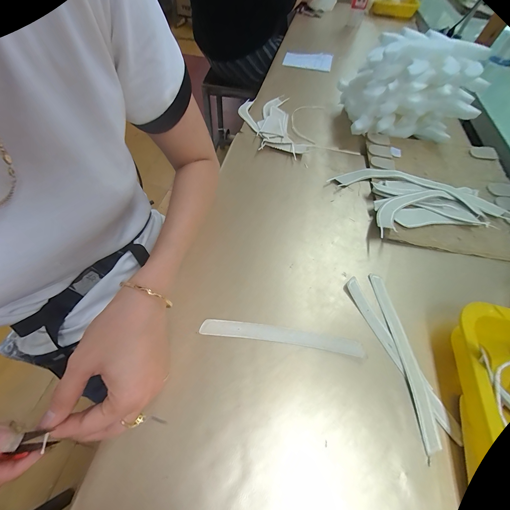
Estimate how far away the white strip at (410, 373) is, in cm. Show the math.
Opposite edges: (378, 276), (436, 452)
Physical size ≈ 22.5 cm
Apparent size = √((436 − 378)² + (452 − 276)²) = 185 px
Focal length ≈ 220 px
Depth = focal length × physical size ÷ apparent size = 220 × 22.5 ÷ 185 = 26.8 cm
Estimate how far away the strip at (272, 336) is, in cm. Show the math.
Opposite edges: (201, 325), (363, 349)
Physical size ≈ 19.7 cm
Apparent size = √((363 − 201)² + (349 − 325)²) = 164 px
Depth = focal length × physical size ÷ apparent size = 220 × 19.7 ÷ 164 = 26.4 cm
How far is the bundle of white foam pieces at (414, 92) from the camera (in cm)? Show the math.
Opposite edges: (338, 85), (488, 85)
Physical size ≈ 32.9 cm
Apparent size = 488 − 338 = 150 px
Depth = focal length × physical size ÷ apparent size = 220 × 32.9 ÷ 150 = 48.3 cm
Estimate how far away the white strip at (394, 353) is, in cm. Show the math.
Opposite edges: (347, 281), (461, 444)
Physical size ≈ 23.6 cm
Apparent size = √((461 − 347)² + (444 − 281)²) = 199 px
Depth = focal length × physical size ÷ apparent size = 220 × 23.6 ÷ 199 = 26.1 cm
